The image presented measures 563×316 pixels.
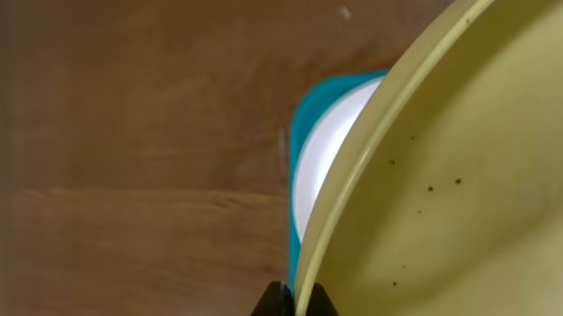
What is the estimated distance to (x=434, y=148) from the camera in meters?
0.101

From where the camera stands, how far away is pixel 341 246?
99 millimetres

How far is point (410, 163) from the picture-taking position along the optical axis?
3.94 inches

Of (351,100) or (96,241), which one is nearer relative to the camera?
(351,100)

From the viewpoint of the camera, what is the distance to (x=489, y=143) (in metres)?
0.104

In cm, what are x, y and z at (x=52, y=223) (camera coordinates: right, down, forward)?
(-33.2, 9.6, 60.0)

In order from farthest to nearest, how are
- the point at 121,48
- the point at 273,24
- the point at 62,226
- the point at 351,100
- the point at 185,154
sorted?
the point at 62,226, the point at 121,48, the point at 185,154, the point at 273,24, the point at 351,100

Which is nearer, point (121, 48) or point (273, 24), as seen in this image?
point (273, 24)

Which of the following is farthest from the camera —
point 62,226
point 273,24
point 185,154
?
point 62,226

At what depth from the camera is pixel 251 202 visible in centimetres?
39.3

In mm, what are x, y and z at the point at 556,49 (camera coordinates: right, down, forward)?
(69, -27, 99)

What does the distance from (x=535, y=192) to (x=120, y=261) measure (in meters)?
0.495

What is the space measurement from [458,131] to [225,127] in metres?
0.326

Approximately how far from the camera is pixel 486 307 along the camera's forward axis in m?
0.126

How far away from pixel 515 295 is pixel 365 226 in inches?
2.65

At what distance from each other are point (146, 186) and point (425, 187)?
16.70 inches

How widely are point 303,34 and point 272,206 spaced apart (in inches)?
6.20

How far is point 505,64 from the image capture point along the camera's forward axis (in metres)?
0.098

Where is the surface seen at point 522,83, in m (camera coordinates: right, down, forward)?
(0.061, -0.019, 0.101)

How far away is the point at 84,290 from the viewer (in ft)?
1.816

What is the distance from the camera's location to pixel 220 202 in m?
0.416

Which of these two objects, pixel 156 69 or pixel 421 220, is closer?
pixel 421 220
